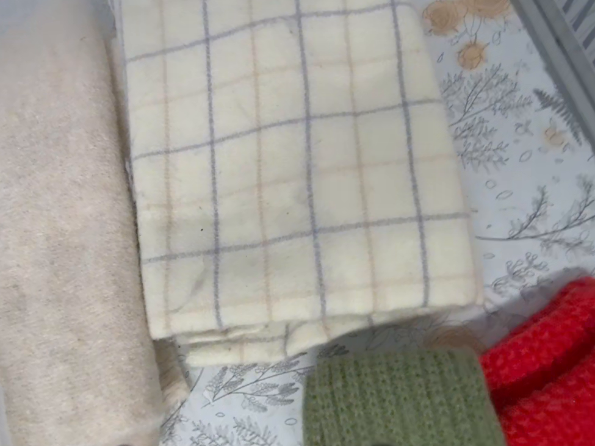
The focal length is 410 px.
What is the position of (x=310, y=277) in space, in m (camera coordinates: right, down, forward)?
(0.007, 0.030, 0.243)

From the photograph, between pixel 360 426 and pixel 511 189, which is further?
pixel 511 189

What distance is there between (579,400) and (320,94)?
0.212 metres

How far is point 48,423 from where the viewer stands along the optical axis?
226mm

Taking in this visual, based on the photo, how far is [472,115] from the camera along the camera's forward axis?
318 mm

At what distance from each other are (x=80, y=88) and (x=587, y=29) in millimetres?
408

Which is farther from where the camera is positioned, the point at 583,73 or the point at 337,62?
the point at 583,73

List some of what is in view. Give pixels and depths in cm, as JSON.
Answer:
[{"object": "green knit", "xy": [388, 401], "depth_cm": 22.4}]

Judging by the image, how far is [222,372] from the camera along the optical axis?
274 millimetres

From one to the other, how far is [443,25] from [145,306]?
0.295 m

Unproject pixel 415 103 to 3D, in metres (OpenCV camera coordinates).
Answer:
(0.072, -0.070, 0.271)

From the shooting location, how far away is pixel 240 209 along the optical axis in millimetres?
259

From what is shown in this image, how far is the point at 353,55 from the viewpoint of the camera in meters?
0.275

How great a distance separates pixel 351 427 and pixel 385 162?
0.145 metres

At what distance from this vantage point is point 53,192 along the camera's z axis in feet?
0.875

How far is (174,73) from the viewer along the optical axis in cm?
27.8

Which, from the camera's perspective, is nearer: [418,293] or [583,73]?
[418,293]

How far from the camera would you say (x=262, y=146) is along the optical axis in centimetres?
26.4
